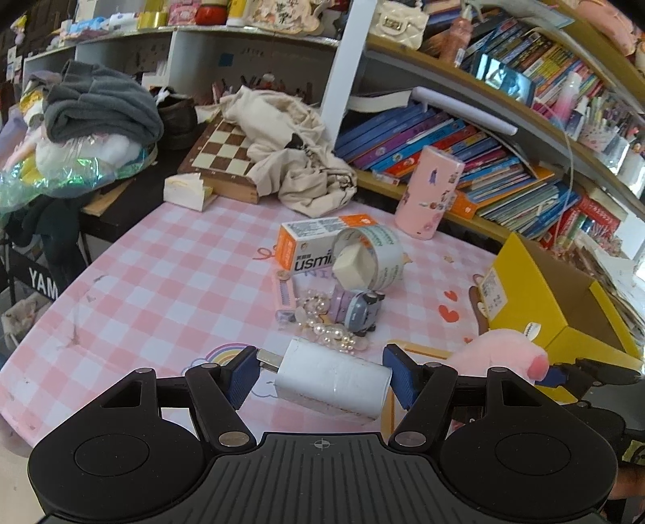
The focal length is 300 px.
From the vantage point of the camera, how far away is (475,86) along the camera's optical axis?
451 mm

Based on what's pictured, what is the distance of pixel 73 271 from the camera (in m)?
0.349

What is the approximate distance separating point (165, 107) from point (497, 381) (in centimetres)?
63.2

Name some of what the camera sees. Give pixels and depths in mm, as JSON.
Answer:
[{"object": "tabletop", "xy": [169, 290], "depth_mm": 304}, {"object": "white charger", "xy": [332, 379], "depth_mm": 125}]

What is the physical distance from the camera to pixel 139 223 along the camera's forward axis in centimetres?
37.6

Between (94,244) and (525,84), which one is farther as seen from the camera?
(525,84)

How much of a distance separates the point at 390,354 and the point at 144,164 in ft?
1.637

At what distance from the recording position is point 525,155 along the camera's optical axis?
1.848ft

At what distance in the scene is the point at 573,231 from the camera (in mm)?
622

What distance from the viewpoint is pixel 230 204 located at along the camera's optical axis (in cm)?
47.1

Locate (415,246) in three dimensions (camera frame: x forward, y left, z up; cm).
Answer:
(52.4, -16.3, 5.8)

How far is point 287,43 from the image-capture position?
64.3 centimetres

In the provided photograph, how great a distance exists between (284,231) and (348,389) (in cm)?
26.7

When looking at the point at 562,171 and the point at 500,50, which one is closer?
the point at 500,50

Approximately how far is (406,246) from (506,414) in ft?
1.543

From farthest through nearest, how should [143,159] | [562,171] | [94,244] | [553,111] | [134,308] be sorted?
[562,171], [553,111], [143,159], [94,244], [134,308]

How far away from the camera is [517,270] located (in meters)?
0.369

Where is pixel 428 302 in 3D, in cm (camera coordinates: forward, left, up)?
(40.8, -14.7, -3.4)
